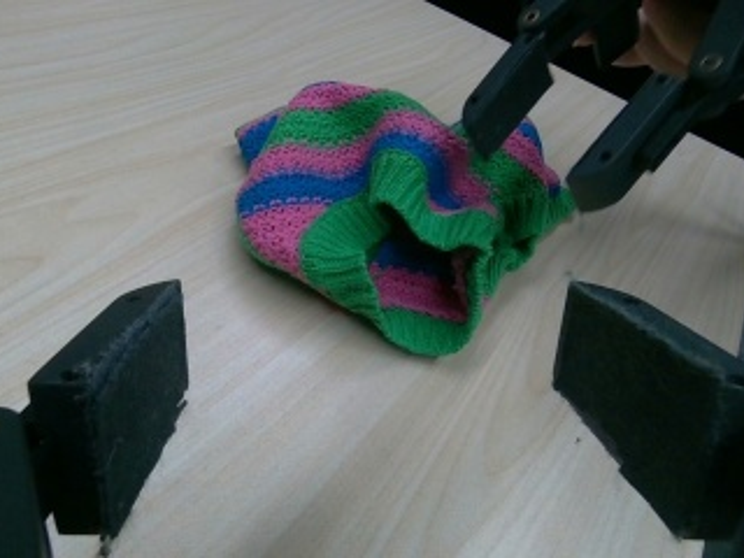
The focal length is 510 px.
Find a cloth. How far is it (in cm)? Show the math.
Position in the image: (359, 198)
Opposite edges: (328, 298), (436, 120)
Size in the image = √((436 − 328)² + (298 − 120)²) = 208 px
Physical size ≈ 8.2 cm
Depth = focal length × physical size ÷ size in the image = 510 × 8.2 ÷ 208 = 20.1 cm
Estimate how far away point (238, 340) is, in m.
0.183
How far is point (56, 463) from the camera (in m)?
0.065
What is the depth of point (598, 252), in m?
0.270
